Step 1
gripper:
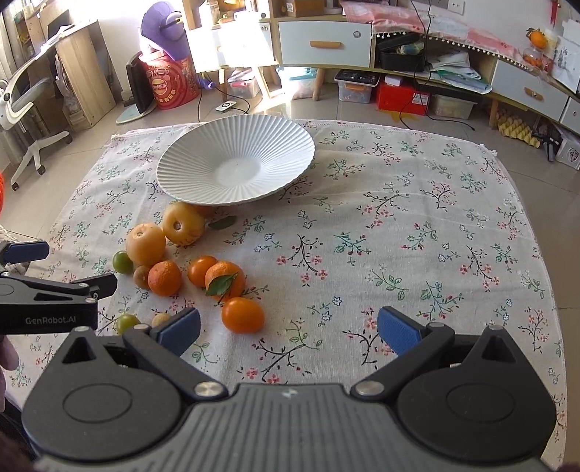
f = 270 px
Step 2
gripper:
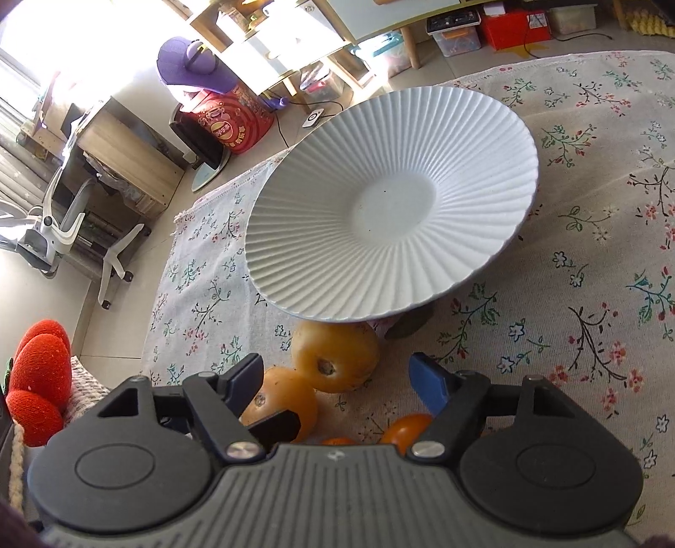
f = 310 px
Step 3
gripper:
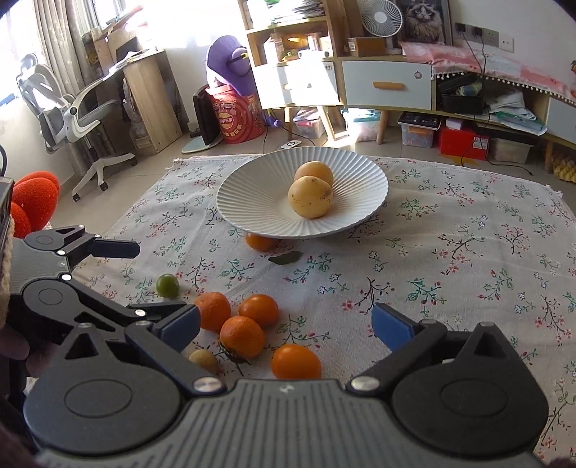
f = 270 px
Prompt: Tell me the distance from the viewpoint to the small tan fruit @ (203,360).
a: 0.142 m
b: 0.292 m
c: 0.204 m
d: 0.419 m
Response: c

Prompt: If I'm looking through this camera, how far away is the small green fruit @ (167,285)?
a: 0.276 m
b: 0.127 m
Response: a

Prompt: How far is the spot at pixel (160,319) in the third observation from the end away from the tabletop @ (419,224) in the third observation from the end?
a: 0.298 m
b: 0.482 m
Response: a

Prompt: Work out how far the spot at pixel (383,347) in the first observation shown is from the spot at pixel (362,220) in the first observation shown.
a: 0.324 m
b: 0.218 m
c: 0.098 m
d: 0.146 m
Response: d

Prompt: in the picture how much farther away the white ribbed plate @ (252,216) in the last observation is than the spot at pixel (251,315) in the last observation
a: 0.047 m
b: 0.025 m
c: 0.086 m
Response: c

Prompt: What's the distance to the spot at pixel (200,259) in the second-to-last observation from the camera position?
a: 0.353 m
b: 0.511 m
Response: a

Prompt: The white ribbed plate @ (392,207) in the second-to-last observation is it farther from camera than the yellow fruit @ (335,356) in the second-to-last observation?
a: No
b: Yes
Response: b

